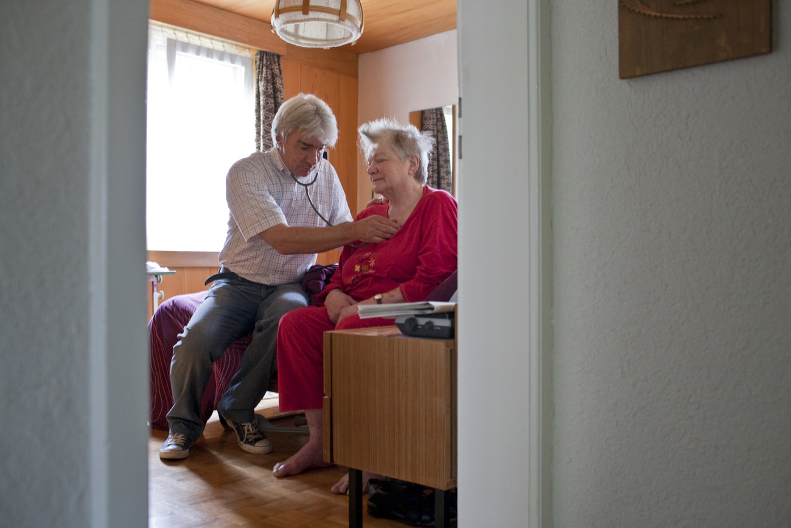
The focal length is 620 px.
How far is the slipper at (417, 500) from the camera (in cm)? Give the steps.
Opposite edges: (368, 494), (456, 512)
True size across the view ≈ 23.8 cm
Apparent size = √((456 − 368)² + (512 − 494)²) = 90 px
Distance from the camera = focal length × true size ÷ apparent size = 620 × 23.8 ÷ 90 = 164.0 cm
